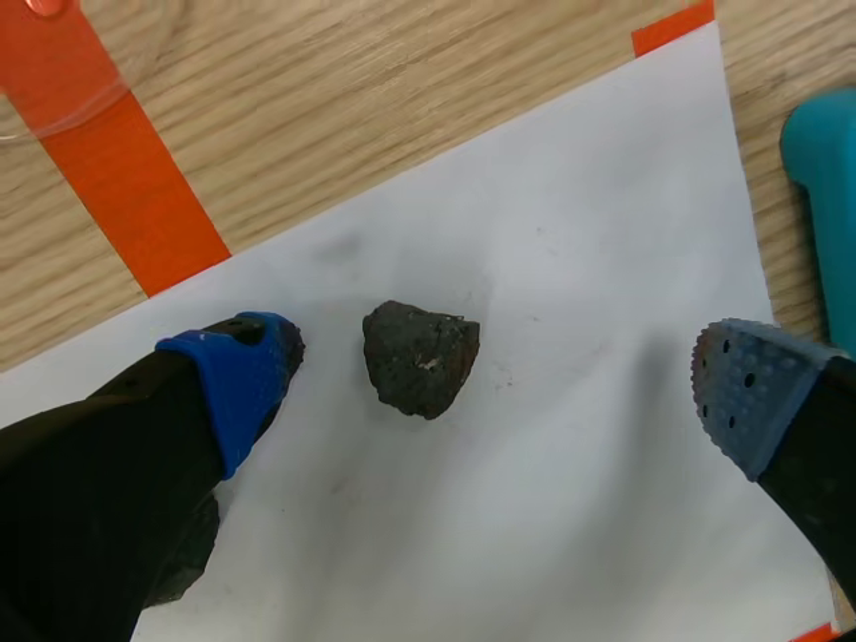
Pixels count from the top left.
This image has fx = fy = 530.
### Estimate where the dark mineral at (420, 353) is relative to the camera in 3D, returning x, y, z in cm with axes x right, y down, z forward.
(-0.3, 0.5, 10.8)

